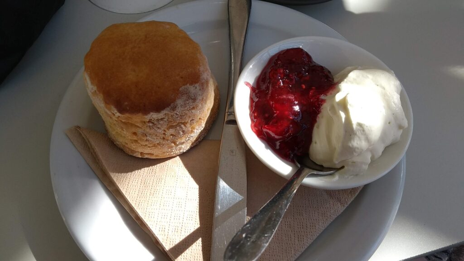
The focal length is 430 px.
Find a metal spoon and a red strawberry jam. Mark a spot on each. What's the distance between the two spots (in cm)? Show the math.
Metal spoon: pixel (270, 215), depth: about 21.9 cm
Red strawberry jam: pixel (289, 101), depth: about 25.7 cm
Offset across the image: about 6.1 cm
Depth offset = 25.7 - 21.9 = 3.8 cm
Total distance = sqrt(offset across the image^2 + depth offset^2) = sqrt(6.1^2 + 3.8^2) = 7.2 cm
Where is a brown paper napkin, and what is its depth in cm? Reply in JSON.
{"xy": [191, 196], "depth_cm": 26.3}
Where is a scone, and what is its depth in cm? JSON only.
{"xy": [151, 88], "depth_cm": 24.2}
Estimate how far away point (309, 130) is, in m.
0.26
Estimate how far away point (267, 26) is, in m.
0.33
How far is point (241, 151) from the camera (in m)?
0.27
